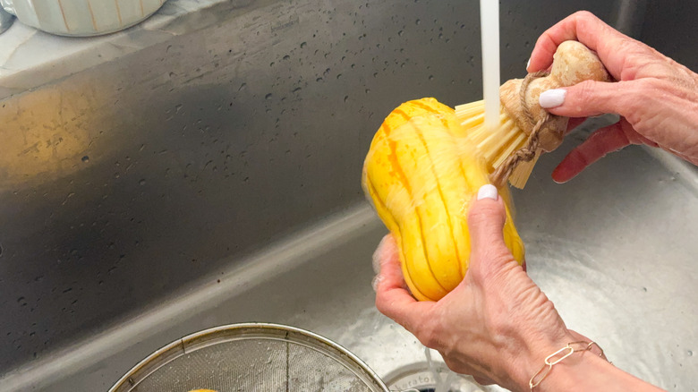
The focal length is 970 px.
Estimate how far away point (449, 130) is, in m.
0.739
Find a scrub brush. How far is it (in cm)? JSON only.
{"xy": [527, 115], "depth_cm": 69.6}
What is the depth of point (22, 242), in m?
0.840
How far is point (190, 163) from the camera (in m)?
0.884
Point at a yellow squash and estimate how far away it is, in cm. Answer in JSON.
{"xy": [429, 193], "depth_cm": 71.0}
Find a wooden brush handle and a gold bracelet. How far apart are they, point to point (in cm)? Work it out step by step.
Wooden brush handle: at (559, 76), depth ~ 69.0 cm
Gold bracelet: at (561, 356), depth ~ 61.2 cm
Offset across the image ~ 18.8 cm
Depth offset = 69.0 - 61.2 = 7.8 cm
Distance = sqrt(offset across the image**2 + depth offset**2) = sqrt(18.8**2 + 7.8**2) = 20.4 cm
